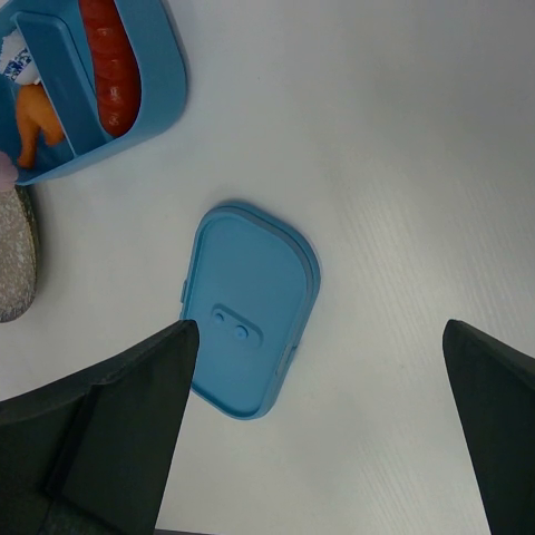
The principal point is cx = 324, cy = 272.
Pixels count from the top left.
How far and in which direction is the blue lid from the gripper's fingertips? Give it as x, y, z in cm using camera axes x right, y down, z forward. [-5.1, -1.0, 16.4]
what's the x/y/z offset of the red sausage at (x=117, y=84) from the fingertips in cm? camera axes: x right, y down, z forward [-13.0, -14.0, 12.7]
